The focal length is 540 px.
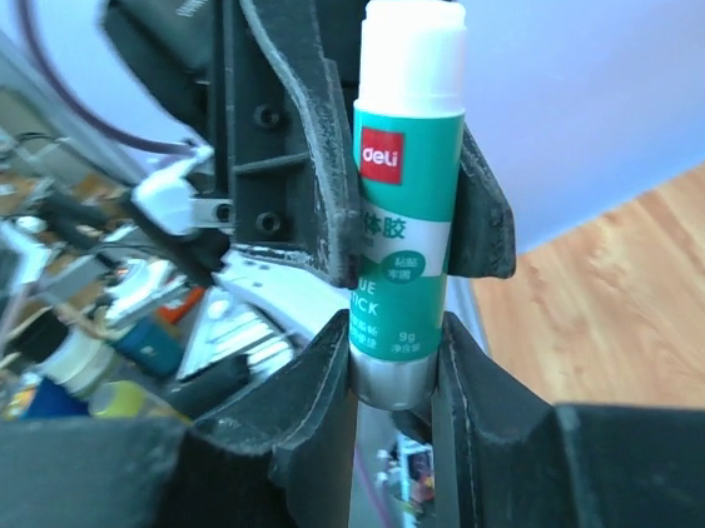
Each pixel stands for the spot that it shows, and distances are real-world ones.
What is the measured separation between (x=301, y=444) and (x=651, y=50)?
0.717 meters

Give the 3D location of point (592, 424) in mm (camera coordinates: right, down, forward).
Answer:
(16, 11, 34)

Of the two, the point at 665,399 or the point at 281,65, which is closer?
the point at 281,65

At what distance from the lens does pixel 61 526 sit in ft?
0.104

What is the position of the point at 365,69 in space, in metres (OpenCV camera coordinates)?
(0.002, -0.033, 0.090)

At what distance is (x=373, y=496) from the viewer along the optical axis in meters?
0.588

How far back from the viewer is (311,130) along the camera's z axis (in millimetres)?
104

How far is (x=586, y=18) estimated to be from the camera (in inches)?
23.53

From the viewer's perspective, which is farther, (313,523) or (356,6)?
(356,6)

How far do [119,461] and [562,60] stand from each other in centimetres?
70.1

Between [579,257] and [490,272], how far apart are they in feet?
2.027

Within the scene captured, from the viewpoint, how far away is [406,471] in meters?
0.585

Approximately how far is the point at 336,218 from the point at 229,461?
0.050 m

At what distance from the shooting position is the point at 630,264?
59.9 cm

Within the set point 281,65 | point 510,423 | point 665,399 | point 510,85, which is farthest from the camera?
point 510,85

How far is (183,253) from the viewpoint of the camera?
520 millimetres

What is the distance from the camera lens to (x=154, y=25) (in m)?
0.222

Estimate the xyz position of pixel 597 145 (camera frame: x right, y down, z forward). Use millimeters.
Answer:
(327, -157, 688)

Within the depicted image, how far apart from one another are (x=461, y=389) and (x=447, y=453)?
1.3 centimetres

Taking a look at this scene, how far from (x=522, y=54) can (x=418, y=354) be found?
0.613m

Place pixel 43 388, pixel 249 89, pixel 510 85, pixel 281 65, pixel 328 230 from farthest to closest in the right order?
1. pixel 43 388
2. pixel 510 85
3. pixel 249 89
4. pixel 281 65
5. pixel 328 230

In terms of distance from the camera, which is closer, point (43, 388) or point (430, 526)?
point (430, 526)

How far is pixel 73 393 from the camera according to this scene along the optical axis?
2461 millimetres
